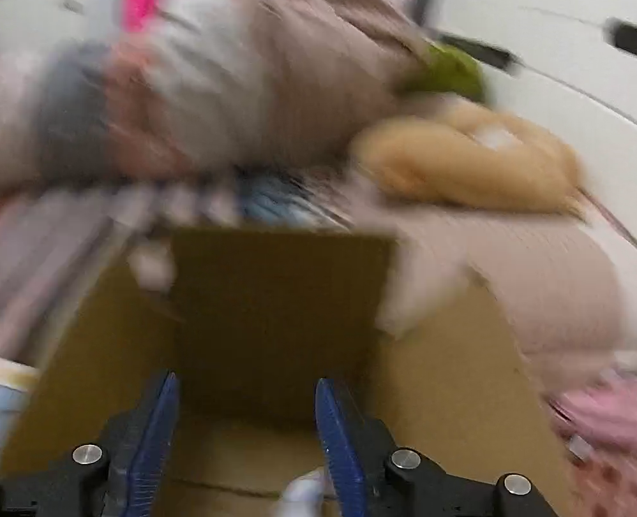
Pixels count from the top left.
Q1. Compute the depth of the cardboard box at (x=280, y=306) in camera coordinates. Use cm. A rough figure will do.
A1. 23 cm from the camera.

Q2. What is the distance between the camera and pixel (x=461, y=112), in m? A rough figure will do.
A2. 0.60 m.

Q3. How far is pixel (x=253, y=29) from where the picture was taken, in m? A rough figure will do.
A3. Around 0.48 m.

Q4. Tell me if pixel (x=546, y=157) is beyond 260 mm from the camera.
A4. Yes.

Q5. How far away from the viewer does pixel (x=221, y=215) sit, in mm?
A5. Roughly 547 mm from the viewpoint.

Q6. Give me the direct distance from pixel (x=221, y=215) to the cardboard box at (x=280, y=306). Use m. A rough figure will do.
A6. Roughly 0.35 m.

